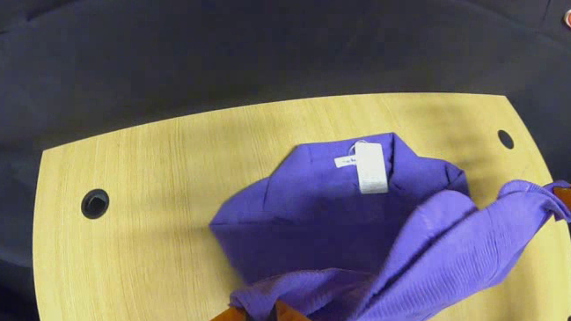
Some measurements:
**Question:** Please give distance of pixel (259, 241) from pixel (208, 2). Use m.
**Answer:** Close to 0.359 m.

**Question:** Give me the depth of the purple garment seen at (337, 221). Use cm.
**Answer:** About 42.1 cm from the camera.

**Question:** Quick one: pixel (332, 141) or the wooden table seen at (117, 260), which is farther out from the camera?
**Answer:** The more distant is pixel (332, 141).

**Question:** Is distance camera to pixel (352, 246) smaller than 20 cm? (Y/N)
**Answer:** N

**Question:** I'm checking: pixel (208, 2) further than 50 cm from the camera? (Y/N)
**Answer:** N

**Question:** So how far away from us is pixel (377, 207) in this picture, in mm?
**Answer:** Depth: 434 mm.

